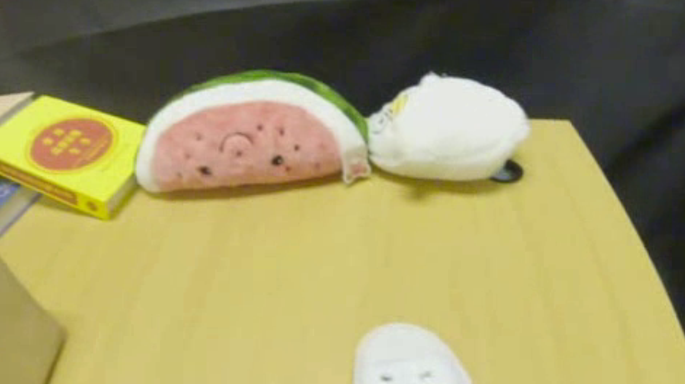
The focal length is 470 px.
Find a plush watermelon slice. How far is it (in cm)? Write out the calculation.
Location: (255, 128)
Opposite edges: (144, 135), (365, 122)
Span in pixels = √((365 - 144)² + (135 - 122)²) = 221 px
True span ≈ 28.1 cm
Depth = focal length × true span / span in pixels = 470 × 28.1 / 221 = 59.8 cm
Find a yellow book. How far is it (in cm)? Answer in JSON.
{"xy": [61, 147], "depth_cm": 59.7}
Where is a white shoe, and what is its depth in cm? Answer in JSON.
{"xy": [410, 373], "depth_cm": 30.5}
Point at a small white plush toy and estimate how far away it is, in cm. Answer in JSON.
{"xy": [448, 133], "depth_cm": 51.5}
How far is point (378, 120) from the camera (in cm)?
57.2
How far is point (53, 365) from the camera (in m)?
0.386
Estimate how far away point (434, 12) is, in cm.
69.2
